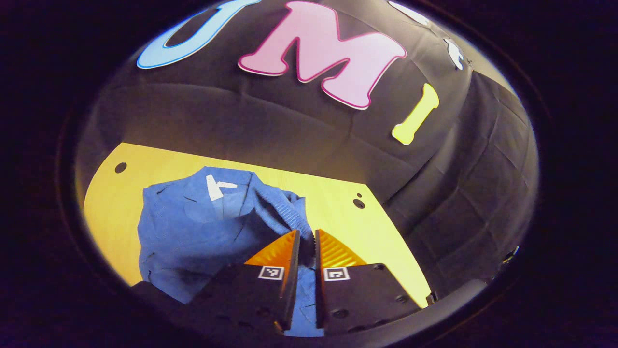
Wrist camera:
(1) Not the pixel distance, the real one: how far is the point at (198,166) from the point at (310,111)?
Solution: 39 centimeters.
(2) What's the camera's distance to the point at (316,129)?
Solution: 41 centimeters.
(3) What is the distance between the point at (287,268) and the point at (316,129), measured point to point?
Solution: 40 centimeters.
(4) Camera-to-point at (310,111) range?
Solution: 37 centimeters.
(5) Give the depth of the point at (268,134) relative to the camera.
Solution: 42 centimeters.
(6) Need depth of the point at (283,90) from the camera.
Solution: 32 centimeters.
